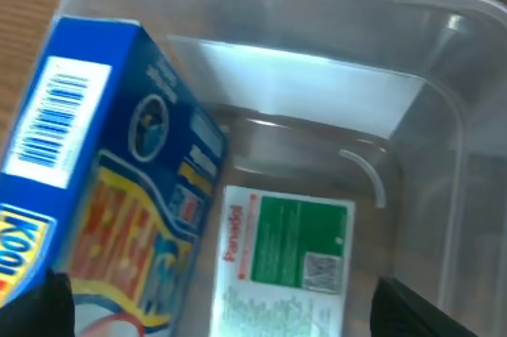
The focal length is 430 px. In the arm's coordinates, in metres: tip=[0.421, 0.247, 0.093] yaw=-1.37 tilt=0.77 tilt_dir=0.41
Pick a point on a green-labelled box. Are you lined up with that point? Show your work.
Green-labelled box: at (279, 277)
Spot straight below the gripper: (257, 305)
Error right in the image: about 0.009 m
Error up in the image: about 0.010 m
Image right, in the arm's axes = (cos(yaw), sin(yaw)) = (cos(-1.37), sin(-1.37)) = (0.199, -0.980)
Image up, in the arm's axes = (-sin(yaw), cos(yaw)) = (0.980, 0.199)
Move = error right * image right + error up * image up = 0.009 * (0.199, -0.980) + 0.010 * (0.980, 0.199) = (0.012, -0.007) m
Target = tip + move = (0.421, 0.247) + (0.012, -0.007) = (0.433, 0.240) m
Distance to move = sqrt(0.012^2 + (-0.007)^2) = 0.014 m
Lined up (within 0.02 m)? 0.014 < 0.02, so yes
